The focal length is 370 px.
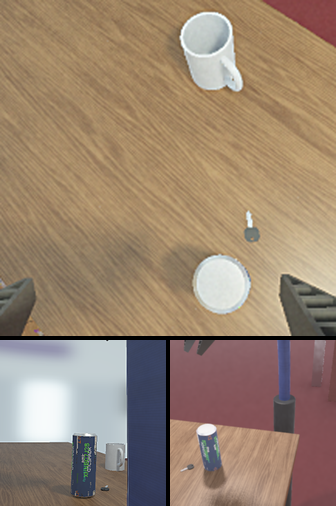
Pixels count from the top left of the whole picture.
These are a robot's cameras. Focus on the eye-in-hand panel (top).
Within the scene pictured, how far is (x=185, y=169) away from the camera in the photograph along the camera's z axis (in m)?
0.523

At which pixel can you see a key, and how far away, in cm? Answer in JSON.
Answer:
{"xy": [251, 229], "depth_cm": 47.7}

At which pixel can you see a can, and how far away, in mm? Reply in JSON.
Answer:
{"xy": [222, 284], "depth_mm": 342}

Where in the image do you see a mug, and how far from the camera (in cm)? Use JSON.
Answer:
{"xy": [208, 41], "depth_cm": 53.9}

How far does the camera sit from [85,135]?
0.574 meters

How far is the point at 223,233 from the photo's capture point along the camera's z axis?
0.487m

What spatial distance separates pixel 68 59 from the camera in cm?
62.1

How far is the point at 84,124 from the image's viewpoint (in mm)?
580
